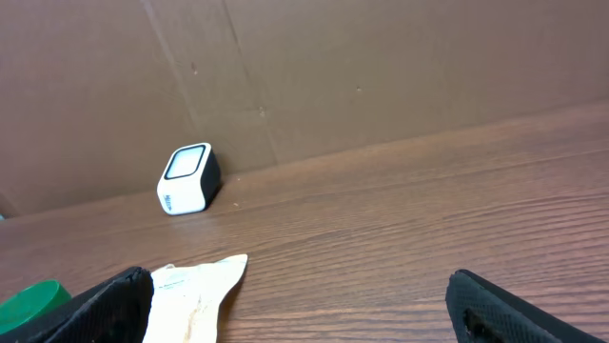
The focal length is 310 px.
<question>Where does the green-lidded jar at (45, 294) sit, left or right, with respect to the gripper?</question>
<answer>Left!</answer>
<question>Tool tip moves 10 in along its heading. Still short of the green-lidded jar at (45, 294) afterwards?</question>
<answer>Nope.</answer>
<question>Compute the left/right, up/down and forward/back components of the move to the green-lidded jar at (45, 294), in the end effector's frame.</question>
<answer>10.0 in left, 6.5 in down, 5.9 in forward.</answer>
